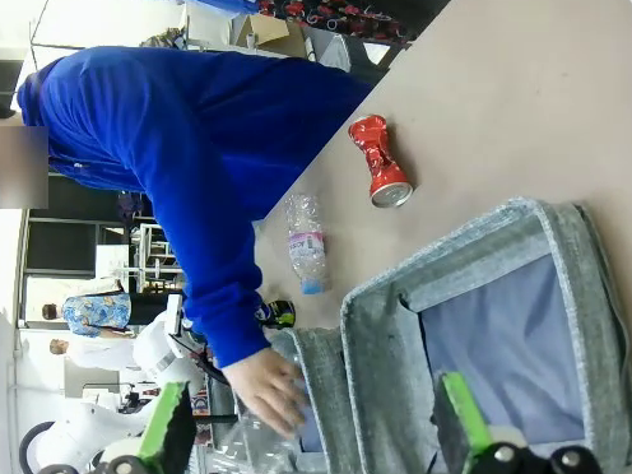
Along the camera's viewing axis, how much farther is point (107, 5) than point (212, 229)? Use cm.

340.2 cm

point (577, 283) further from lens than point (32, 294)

no

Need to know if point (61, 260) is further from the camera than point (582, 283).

yes

